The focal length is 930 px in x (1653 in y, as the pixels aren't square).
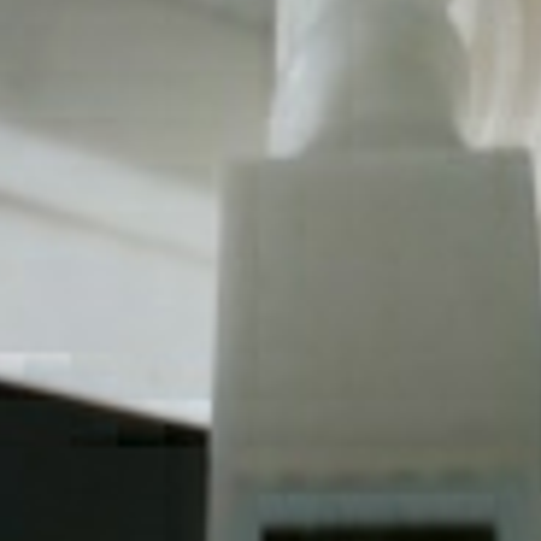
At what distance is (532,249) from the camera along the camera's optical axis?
0.077 m

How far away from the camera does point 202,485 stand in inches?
7.81

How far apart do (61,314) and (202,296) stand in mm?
21

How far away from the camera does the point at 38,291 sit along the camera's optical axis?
13.8 centimetres

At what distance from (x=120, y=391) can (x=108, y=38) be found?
31 mm

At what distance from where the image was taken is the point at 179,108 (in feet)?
0.448

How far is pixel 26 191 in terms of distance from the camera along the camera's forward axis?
0.427 feet

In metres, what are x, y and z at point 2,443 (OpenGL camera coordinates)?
(-0.054, -0.020, -0.193)

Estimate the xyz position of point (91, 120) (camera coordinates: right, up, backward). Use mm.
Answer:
(-25, 12, -131)

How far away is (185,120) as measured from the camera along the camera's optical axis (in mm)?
136

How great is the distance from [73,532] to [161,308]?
0.076 metres

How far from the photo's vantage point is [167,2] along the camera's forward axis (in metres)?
0.146

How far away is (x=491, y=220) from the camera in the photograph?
3.06 inches

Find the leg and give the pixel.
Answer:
(385, 367)

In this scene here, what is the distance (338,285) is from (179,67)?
0.222ft
